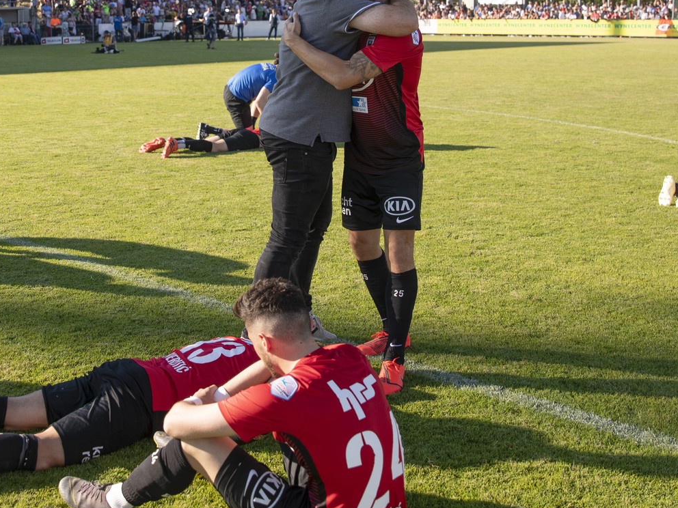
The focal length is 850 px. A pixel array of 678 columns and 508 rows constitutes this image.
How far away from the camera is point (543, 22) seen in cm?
5005

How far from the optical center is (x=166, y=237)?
7.01 meters

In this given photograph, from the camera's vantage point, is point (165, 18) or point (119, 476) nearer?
point (119, 476)

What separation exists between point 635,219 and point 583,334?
120 inches

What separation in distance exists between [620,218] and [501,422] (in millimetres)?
4301

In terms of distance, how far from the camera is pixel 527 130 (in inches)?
507

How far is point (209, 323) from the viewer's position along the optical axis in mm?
5103

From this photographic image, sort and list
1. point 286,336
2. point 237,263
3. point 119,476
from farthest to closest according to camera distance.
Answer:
1. point 237,263
2. point 119,476
3. point 286,336

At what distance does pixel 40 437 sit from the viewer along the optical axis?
11.4 feet

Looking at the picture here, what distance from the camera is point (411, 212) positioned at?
4275 mm

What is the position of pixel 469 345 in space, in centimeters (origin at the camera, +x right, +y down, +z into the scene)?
(74, 52, 484)

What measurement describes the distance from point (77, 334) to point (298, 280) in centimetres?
136

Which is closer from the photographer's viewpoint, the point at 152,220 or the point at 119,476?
the point at 119,476

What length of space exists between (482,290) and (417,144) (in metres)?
1.75

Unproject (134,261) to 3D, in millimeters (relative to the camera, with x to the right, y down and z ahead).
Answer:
(-1534, 54, 6352)

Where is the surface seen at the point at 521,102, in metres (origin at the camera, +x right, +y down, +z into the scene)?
(3.49, -2.90, 16.35)

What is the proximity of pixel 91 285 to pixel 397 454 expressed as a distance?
3.54m

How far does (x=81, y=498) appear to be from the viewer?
10.4ft

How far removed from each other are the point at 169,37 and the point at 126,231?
38211mm

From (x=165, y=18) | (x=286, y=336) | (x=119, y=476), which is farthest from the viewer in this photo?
(x=165, y=18)

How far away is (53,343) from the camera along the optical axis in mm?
4778

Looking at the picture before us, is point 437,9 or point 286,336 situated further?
point 437,9

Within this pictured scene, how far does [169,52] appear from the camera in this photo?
32.1 meters
